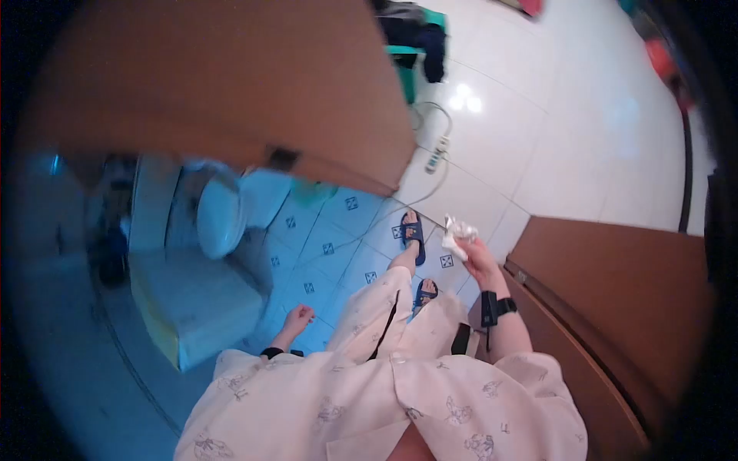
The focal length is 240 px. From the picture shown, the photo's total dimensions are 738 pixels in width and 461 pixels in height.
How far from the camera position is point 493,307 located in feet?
1.261

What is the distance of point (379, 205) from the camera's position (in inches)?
47.95

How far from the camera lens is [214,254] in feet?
4.354

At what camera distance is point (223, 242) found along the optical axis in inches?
48.04

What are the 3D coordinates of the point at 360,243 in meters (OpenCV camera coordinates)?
(-0.014, 0.082, 1.276)

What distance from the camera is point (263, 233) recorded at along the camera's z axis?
4.790 ft

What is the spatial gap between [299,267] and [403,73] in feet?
3.967

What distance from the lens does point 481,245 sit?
0.468m

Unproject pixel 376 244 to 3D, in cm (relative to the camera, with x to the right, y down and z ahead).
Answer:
(7.1, 8.6, 124.7)

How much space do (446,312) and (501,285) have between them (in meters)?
0.256

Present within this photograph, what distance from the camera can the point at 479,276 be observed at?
18.37 inches

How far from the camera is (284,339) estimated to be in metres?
0.498

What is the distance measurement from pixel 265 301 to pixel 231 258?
42.2 cm

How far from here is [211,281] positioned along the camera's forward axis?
1.514 m

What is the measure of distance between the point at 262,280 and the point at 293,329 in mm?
1086

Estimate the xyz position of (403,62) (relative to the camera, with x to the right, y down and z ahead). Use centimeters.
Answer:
(17.1, -71.0, 81.3)
